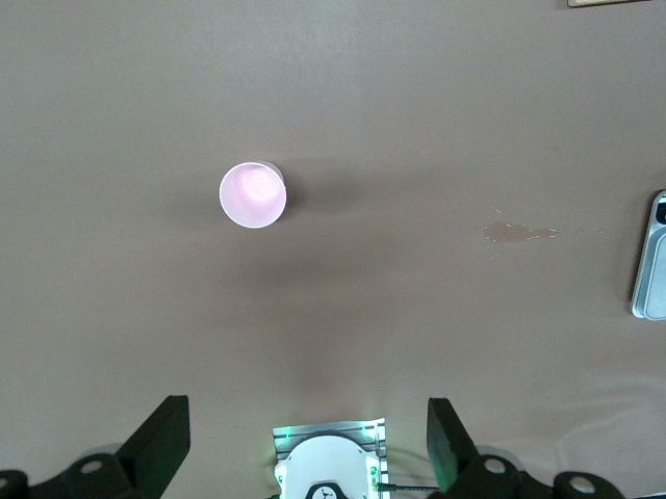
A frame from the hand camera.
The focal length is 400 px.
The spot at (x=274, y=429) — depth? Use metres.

0.707 m

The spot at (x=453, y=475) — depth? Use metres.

0.116 m

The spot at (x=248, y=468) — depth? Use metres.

0.740 m

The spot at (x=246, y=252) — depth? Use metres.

0.576 m

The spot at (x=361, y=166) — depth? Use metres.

0.538 m

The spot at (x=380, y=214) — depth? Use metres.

0.565 m

